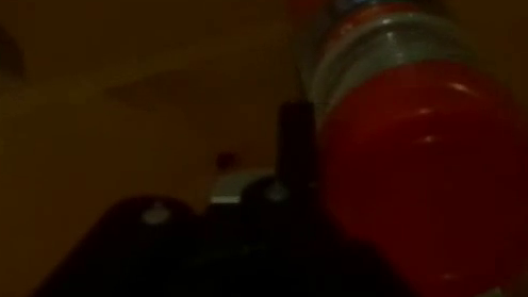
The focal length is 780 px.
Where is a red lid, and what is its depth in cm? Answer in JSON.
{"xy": [440, 186], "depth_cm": 16.3}
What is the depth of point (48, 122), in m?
0.327
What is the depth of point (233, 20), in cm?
31.5
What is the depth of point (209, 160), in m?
0.337
